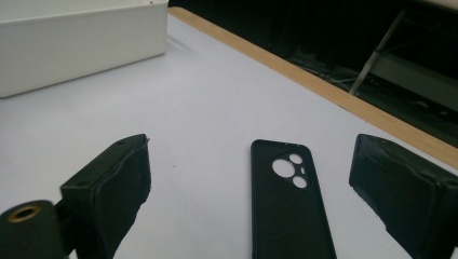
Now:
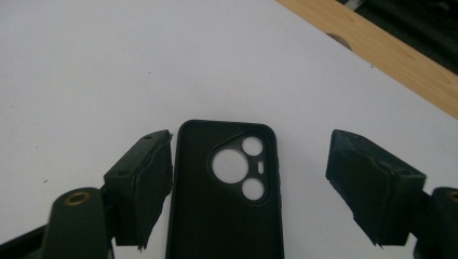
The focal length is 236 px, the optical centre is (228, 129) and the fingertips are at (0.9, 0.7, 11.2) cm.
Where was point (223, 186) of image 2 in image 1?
[280, 178]
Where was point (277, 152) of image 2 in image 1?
[313, 161]
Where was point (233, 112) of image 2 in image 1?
[281, 139]
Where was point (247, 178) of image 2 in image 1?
[295, 175]
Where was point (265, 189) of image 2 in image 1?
[307, 183]
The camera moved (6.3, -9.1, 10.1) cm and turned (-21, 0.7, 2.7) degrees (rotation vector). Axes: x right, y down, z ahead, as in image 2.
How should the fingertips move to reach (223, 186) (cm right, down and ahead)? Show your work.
In image 1: (280, 178)
Lens distortion: small
With the camera's turn undone = (280, 178) rotated by (21, -0.7, -2.7) degrees = (277, 88)
Disparity in y = 88 − 186 = -98 px
Pixels from centre = 88 − 129 = -41 px
Depth = (focal length × move down − pixels from centre × move ahead) ÷ disparity = (236 × (-9.1) − (-41) × 10.1) ÷ (-98) = (-2147.6 − (-414.1)) ÷ (-98) = -1733.5 ÷ (-98) = 17.7 cm
Right of the camera = (x − centre x) × depth ÷ focal length = (223 − 228) × 17.7 ÷ 236 = -0.4 cm
Down from the camera = (y − centre y) × depth ÷ focal length = (186 − 129) × 17.7 ÷ 236 = 4.3 cm
From the fingertips = (right, down, depth) − fingertips = (-0.4, 4.3, 17.7) − (0.9, 0.7, 11.2) = (-1.3, 3.6, 6.5) cm
Between the fingers? no
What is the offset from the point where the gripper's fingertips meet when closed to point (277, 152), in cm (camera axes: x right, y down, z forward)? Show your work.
In image 1: (313, 161)
Lens distortion: small
With the camera's turn undone = (313, 161) rotated by (21, -0.7, -2.7) degrees = (311, 69)
Disparity in y = 69 − 152 = -83 px
Pixels from centre = 69 − 129 = -60 px
Depth = (focal length × move down − pixels from centre × move ahead) ÷ disparity = (236 × (-9.1) − (-60) × 10.1) ÷ (-83) = (-2147.6 − (-606)) ÷ (-83) = -1541.6 ÷ (-83) = 18.6 cm
Right of the camera = (x − centre x) × depth ÷ focal length = (277 − 228) × 18.6 ÷ 236 = 3.9 cm
Down from the camera = (y − centre y) × depth ÷ focal length = (152 − 129) × 18.6 ÷ 236 = 1.8 cm
From the fingertips = (right, down, depth) − fingertips = (3.9, 1.8, 18.6) − (0.9, 0.7, 11.2) = (3.0, 1.1, 7.4) cm
Between the fingers? no
